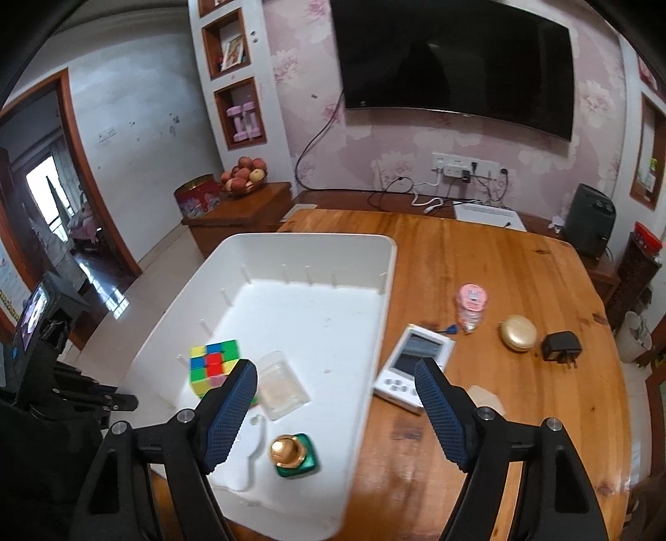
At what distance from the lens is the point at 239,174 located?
115.5 cm

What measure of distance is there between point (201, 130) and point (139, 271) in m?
1.58

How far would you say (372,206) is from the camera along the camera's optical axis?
119.5 centimetres

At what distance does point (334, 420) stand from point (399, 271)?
0.25 meters

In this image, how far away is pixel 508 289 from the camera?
337 millimetres

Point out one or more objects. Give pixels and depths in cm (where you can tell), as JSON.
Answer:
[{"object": "dark appliance", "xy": [588, 218]}, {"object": "pink tube", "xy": [470, 308], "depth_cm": 30.2}, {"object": "clear plastic box", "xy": [283, 385]}, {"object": "white plastic bin", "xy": [374, 332]}, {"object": "fruit bowl", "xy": [243, 175], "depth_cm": 115.8}, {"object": "black charger", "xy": [559, 347]}]

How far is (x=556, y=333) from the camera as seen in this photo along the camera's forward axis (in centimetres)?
24.2

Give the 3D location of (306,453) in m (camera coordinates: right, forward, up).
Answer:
(-0.027, 0.193, -0.139)

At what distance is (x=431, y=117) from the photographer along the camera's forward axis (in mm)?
924

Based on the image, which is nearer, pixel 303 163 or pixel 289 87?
pixel 289 87

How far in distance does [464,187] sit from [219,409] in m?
1.37

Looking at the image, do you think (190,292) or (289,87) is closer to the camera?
(190,292)

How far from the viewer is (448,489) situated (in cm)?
17.3

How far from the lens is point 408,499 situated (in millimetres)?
174

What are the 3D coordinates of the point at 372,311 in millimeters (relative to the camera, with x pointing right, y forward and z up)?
(47, 340, -23)

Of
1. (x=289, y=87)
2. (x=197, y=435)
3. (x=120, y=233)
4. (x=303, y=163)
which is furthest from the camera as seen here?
(x=120, y=233)

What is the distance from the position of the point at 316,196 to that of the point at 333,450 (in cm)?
134.8

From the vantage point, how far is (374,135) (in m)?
1.08
